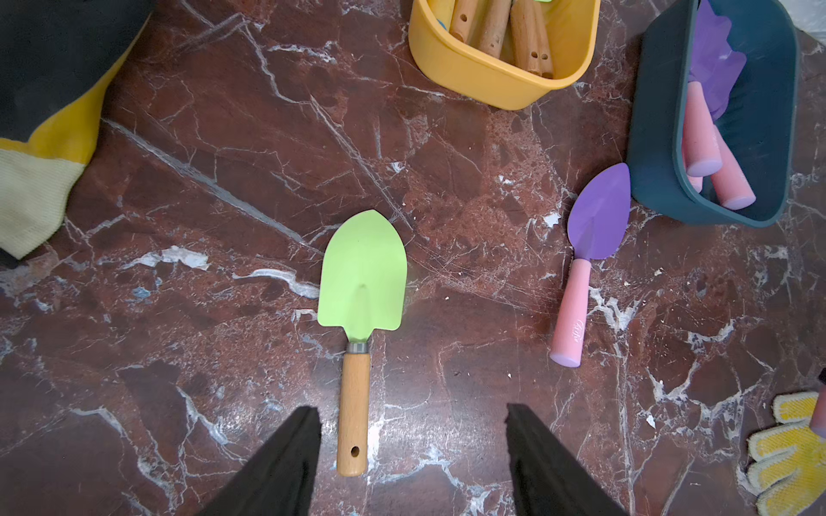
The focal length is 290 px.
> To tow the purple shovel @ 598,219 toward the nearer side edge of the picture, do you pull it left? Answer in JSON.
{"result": "no"}
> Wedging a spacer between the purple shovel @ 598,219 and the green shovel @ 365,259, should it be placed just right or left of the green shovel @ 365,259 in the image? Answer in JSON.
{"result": "right"}
